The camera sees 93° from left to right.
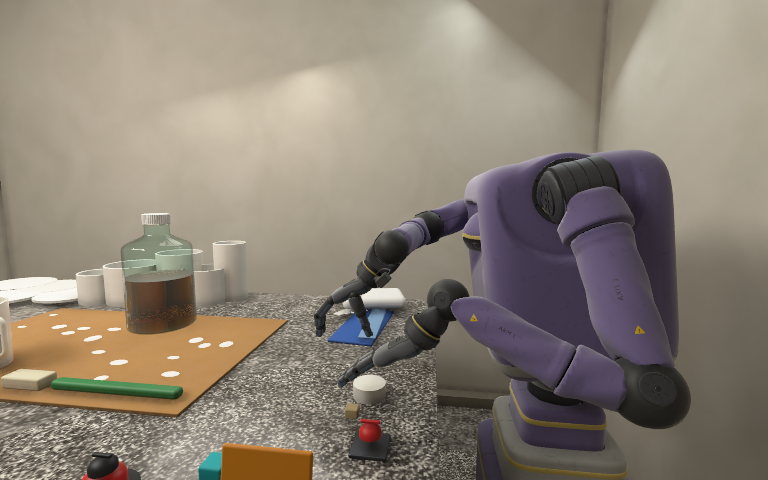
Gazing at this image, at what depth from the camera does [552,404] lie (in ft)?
2.835

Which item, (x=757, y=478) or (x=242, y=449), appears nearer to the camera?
(x=242, y=449)

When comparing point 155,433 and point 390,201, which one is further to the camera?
point 390,201

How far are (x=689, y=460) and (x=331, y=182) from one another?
1.829m

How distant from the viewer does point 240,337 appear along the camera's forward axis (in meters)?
1.025

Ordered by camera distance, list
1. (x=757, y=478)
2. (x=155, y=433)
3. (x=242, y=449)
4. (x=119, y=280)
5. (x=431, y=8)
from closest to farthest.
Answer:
(x=242, y=449) → (x=155, y=433) → (x=757, y=478) → (x=119, y=280) → (x=431, y=8)

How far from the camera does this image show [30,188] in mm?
2266

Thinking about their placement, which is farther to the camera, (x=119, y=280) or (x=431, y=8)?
(x=431, y=8)

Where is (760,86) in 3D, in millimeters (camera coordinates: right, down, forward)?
(954, -389, 925)

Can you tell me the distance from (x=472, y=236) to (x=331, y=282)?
1.367 meters

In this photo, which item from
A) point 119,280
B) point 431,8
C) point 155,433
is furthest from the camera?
point 431,8

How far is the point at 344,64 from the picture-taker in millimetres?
1937

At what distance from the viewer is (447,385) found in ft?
6.791

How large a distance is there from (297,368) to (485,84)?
1649mm

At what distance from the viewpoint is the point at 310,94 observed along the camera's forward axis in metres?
1.979

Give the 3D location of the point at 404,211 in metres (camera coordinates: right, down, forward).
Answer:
(0.112, -0.155, 1.987)

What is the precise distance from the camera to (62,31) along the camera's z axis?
6.952ft

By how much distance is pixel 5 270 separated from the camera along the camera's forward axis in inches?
91.53

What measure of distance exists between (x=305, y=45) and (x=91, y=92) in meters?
1.320

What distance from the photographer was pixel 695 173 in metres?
1.146

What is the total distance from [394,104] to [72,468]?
5.964 feet

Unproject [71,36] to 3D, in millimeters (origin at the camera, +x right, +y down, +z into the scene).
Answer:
(-1811, -1179, 2115)

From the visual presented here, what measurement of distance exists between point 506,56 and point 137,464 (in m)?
2.050
